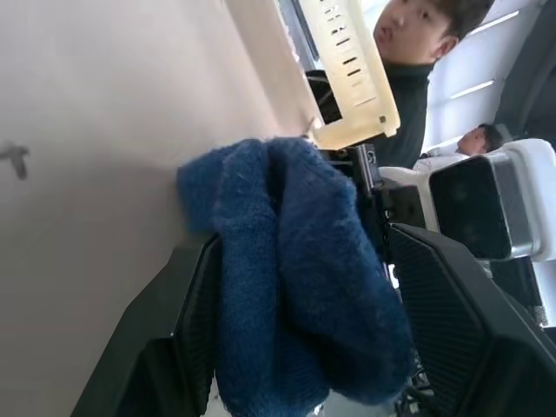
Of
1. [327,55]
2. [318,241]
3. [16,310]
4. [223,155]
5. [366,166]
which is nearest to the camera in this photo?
[16,310]

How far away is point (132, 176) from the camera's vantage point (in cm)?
10.6

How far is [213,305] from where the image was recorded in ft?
0.27

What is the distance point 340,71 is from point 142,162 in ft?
0.81

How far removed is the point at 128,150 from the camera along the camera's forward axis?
0.358 feet

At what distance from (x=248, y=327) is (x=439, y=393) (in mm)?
44

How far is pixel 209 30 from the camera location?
0.735ft

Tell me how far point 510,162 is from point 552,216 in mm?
23

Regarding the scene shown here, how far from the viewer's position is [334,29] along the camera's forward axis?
0.29 m

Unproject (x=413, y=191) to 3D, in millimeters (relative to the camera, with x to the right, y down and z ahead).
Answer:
(66, -9, 165)

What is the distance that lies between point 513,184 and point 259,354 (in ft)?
0.35

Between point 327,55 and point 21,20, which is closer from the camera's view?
point 21,20

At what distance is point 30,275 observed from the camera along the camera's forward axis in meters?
0.07

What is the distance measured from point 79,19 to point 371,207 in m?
0.14

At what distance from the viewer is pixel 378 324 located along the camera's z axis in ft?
0.27

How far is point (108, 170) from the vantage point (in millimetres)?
99

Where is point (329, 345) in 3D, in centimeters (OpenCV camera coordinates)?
(1.4, 3.6, 8.9)

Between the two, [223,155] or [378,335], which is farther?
[223,155]

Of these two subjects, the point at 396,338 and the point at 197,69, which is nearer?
the point at 396,338

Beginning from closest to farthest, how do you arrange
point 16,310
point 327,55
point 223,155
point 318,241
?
1. point 16,310
2. point 318,241
3. point 223,155
4. point 327,55

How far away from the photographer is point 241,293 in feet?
0.28

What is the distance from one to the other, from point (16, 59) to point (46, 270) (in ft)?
0.18

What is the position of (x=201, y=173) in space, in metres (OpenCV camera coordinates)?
(-0.027, -0.013, 0.119)
